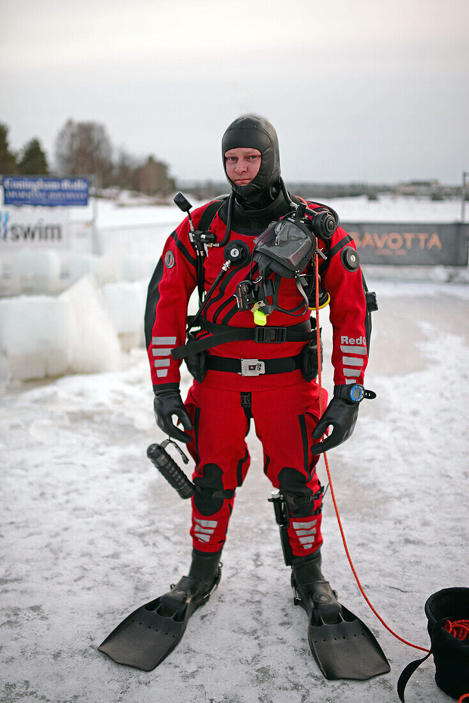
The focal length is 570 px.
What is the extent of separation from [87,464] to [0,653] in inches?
66.6

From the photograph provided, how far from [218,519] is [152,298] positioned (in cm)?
99

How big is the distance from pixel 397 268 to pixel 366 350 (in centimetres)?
1090

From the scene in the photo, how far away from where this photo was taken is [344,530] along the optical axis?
9.93 ft

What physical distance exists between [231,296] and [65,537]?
5.39 ft

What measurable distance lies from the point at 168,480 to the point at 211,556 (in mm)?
416

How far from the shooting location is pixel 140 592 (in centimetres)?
253

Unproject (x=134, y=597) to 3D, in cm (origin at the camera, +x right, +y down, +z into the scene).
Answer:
(-44, 109, 249)

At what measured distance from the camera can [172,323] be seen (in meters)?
2.34

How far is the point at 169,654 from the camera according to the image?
2.15 meters

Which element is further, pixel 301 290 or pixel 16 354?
pixel 16 354

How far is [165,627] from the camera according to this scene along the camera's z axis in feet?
7.37

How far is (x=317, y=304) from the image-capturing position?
224 cm

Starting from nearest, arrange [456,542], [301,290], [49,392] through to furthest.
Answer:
[301,290]
[456,542]
[49,392]

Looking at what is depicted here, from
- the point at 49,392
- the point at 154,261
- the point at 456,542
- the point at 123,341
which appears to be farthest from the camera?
the point at 154,261

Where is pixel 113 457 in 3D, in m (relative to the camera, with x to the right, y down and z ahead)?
(-0.84, 0.73, 3.93)

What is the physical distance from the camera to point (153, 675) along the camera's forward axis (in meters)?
2.05

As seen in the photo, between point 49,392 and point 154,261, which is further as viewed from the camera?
point 154,261

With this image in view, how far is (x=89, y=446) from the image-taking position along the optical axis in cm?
407

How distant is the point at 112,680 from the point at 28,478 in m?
1.80

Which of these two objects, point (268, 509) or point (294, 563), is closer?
point (294, 563)

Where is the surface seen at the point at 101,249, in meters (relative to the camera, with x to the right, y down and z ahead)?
(-2.54, -1.96, 10.87)

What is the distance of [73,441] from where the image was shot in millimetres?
4133
